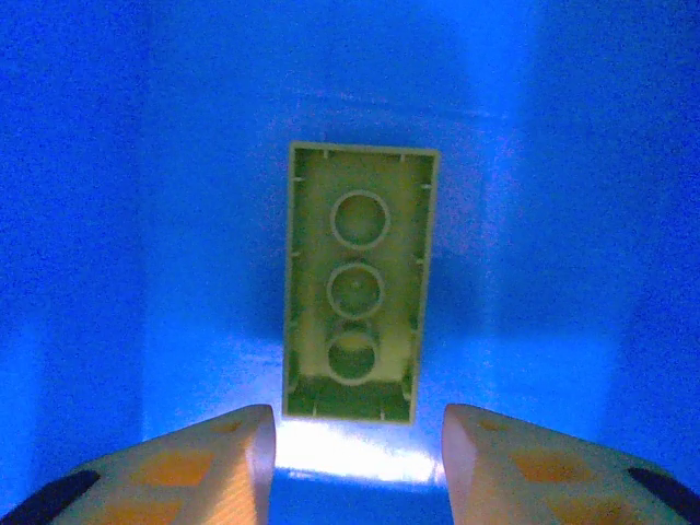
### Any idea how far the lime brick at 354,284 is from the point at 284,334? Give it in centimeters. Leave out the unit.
2

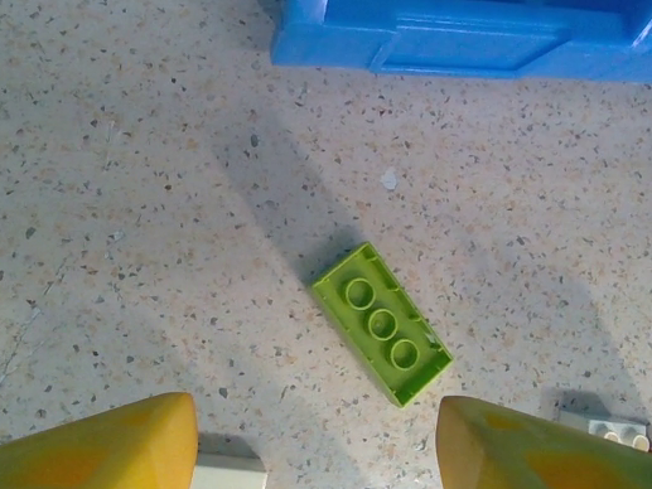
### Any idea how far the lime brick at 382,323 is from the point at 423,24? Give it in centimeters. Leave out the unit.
12

